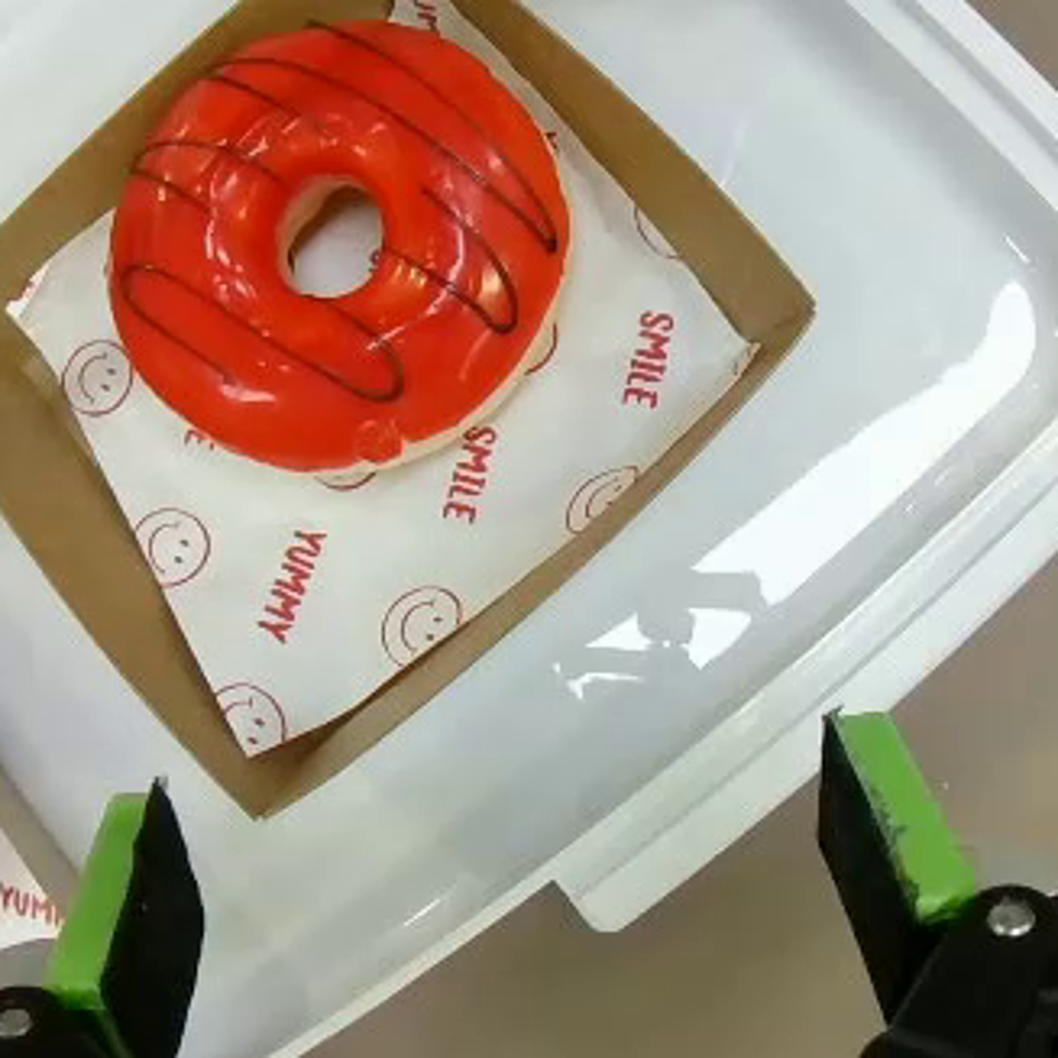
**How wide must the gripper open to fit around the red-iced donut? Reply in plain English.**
About 0.089 metres, judging by the image.

